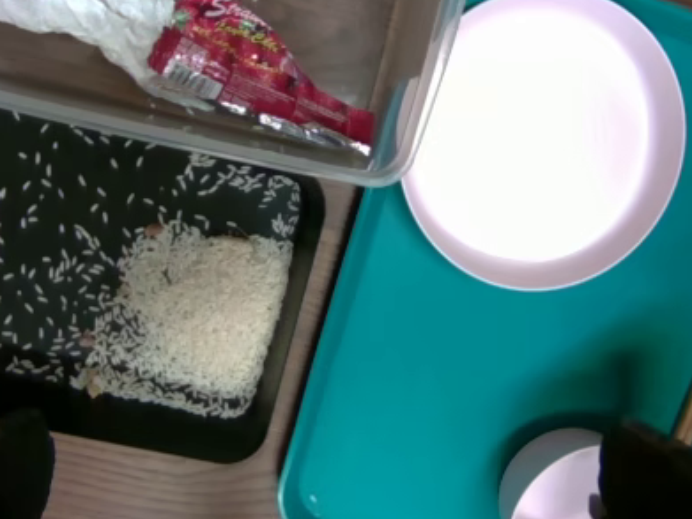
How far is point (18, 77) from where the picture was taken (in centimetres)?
32.2

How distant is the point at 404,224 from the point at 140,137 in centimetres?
17.6

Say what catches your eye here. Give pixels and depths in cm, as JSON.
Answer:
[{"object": "red wrapper", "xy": [257, 68], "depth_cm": 32.2}, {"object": "white plate", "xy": [545, 140], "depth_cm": 37.3}]

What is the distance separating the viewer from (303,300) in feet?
1.229

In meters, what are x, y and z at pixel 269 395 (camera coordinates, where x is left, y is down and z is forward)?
(0.051, 0.090, 0.383)

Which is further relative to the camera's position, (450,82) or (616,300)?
(616,300)

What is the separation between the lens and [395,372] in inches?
15.52

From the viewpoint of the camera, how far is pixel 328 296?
377 millimetres

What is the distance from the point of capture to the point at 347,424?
0.397 meters

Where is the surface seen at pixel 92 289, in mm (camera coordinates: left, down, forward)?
(158, 19, 355)

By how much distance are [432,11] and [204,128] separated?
140mm

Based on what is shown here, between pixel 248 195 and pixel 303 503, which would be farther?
pixel 303 503

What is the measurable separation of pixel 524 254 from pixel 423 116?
0.159 metres

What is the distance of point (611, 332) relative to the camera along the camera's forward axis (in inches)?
16.16

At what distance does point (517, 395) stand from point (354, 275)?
5.81 inches

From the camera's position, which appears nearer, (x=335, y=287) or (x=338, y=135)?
(x=338, y=135)

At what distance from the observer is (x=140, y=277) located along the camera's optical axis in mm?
357

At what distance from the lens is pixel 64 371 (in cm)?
36.4
